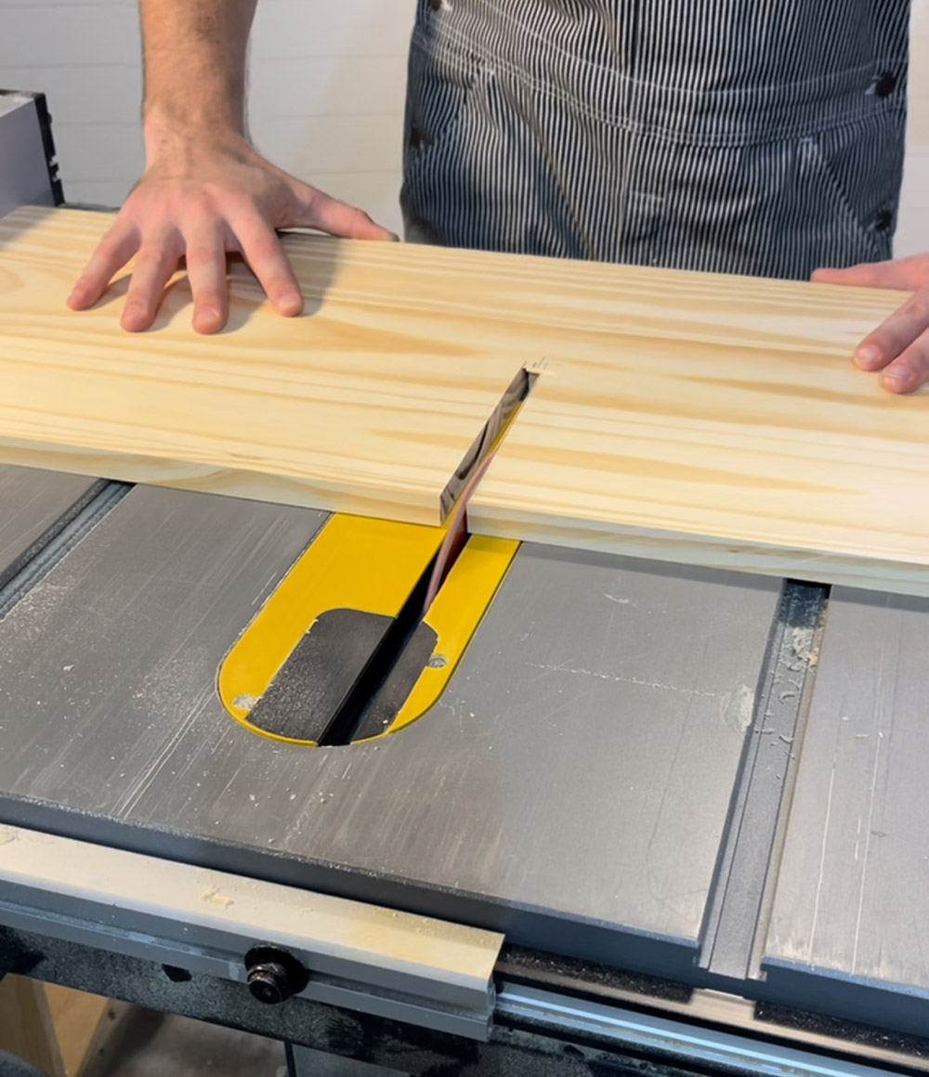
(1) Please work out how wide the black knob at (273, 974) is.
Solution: 2.5 cm
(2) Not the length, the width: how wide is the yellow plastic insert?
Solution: 9.8 cm
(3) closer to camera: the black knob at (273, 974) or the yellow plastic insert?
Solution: The black knob
